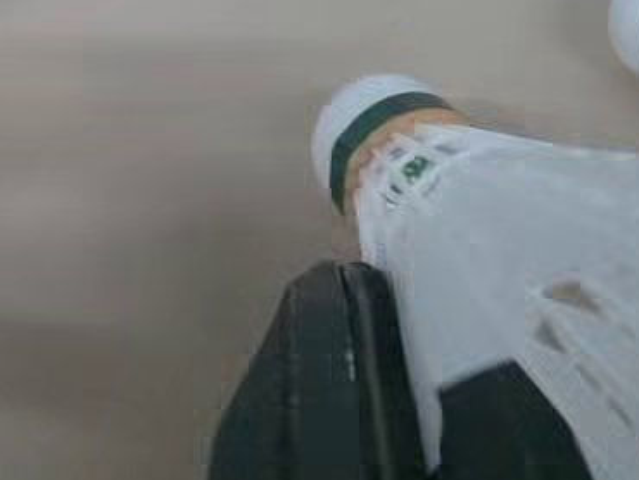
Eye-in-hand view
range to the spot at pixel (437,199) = 3.8 inches
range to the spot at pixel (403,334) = 3.0 inches
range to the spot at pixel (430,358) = 2.7 inches
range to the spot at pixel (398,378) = 2.6 inches
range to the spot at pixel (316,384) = 2.6 inches
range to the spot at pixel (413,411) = 2.5 inches
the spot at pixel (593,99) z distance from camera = 5.4 inches
